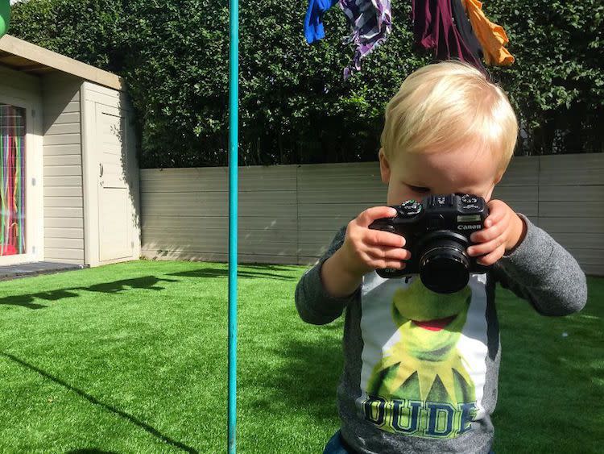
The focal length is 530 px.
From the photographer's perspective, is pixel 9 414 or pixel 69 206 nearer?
pixel 9 414

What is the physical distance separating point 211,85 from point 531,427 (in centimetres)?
783

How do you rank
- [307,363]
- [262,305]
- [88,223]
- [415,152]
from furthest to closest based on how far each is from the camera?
[88,223] > [262,305] > [307,363] > [415,152]

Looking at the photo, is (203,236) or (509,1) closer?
(509,1)

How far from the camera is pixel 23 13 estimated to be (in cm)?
1229

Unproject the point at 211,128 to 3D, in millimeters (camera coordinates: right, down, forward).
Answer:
(-1569, -1701, 9219)

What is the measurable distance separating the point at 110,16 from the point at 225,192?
438 centimetres

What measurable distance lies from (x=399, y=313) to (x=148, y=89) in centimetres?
929

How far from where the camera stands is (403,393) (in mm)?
1025

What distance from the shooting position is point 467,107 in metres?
1.01

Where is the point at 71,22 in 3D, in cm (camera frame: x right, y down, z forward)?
(-495, -439, 1142)

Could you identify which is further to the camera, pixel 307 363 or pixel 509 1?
pixel 509 1

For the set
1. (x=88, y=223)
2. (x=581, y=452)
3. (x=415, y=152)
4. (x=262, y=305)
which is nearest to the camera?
(x=415, y=152)

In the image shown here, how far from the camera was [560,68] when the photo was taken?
7.54m

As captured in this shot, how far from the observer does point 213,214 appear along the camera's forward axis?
9719 mm

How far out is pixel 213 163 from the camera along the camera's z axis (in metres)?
9.98

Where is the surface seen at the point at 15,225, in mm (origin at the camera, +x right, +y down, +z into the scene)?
(-4596, -26, 8547)

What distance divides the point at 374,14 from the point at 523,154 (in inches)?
179

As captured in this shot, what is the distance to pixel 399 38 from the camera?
8.24 metres

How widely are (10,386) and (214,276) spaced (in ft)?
14.4

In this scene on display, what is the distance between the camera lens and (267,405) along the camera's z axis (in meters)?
2.83

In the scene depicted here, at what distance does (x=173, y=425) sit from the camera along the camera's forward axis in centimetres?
258

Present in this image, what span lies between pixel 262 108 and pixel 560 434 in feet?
23.7
